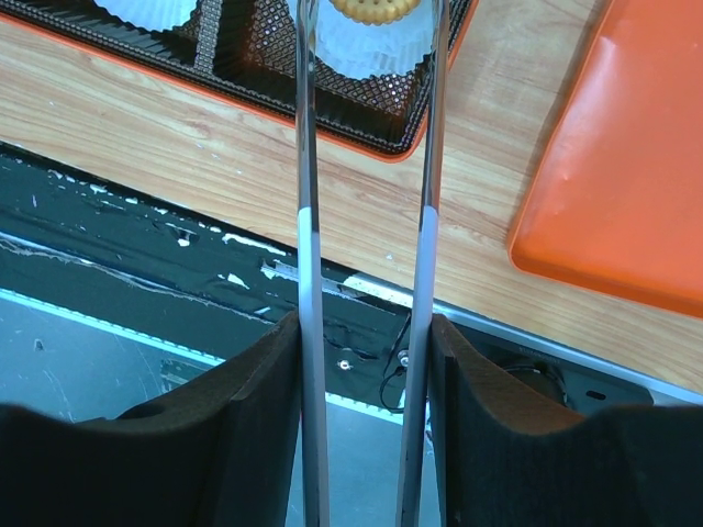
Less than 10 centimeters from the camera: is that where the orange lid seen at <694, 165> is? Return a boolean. False
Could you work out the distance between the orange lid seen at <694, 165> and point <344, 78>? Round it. Around 20 centimeters.
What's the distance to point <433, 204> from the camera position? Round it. Around 13 centimeters.
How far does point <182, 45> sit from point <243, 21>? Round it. Around 3 centimeters.
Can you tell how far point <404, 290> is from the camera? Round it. Around 33 centimeters.
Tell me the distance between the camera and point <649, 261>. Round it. Around 29 centimeters.
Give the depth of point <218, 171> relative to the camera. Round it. Around 31 centimeters.
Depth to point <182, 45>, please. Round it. Around 24 centimeters.
